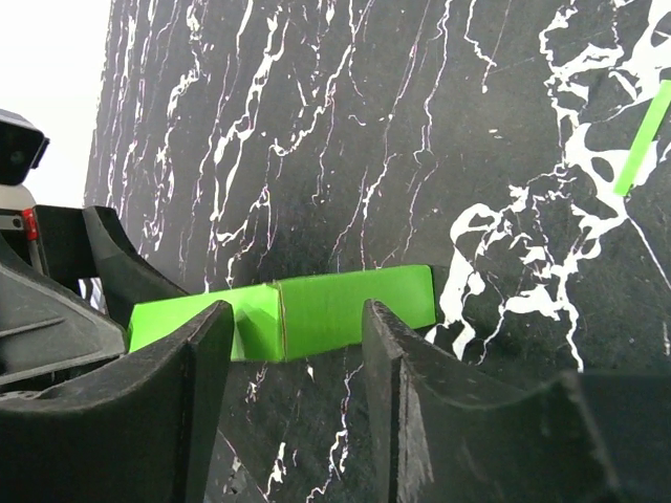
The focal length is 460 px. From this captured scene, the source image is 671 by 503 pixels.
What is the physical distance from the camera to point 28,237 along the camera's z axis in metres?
0.255

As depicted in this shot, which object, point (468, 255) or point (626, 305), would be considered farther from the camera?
point (468, 255)

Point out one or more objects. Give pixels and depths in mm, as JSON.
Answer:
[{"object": "box", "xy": [334, 308], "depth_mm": 161}, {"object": "thin green strip", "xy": [646, 136], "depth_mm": 141}]

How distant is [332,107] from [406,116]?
0.052 m

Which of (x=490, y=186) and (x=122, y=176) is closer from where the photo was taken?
(x=490, y=186)

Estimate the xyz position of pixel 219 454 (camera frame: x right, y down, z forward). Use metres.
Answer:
(-0.085, 0.148, 0.326)

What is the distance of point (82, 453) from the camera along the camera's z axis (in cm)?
5.2

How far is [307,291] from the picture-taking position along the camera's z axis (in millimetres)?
153

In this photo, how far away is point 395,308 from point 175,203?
27.3 centimetres

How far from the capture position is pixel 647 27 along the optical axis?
0.142m

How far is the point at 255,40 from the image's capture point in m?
0.304

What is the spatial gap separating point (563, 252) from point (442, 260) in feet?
0.157

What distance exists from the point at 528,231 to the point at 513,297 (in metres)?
0.025

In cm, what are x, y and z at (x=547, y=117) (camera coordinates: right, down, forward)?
(7.5, -4.7, 16.3)

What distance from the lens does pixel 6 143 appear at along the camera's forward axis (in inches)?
10.59

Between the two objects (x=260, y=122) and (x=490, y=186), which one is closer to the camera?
(x=490, y=186)

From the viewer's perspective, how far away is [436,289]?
194 mm

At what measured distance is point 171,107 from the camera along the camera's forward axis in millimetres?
401
